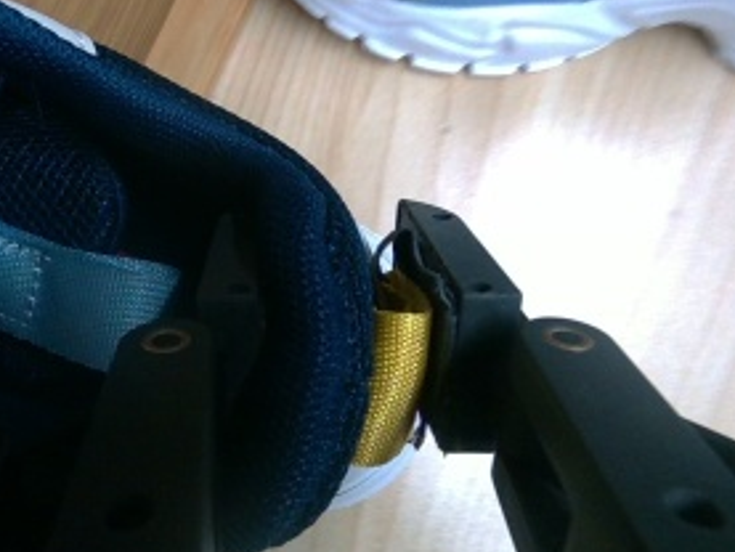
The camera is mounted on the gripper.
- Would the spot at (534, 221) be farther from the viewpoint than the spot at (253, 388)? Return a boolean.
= True
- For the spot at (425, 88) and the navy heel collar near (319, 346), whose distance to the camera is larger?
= spot at (425, 88)
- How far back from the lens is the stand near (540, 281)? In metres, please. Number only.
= Can't see any stand
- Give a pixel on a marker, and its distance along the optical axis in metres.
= Not found
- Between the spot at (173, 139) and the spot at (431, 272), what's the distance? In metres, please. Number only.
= 0.049
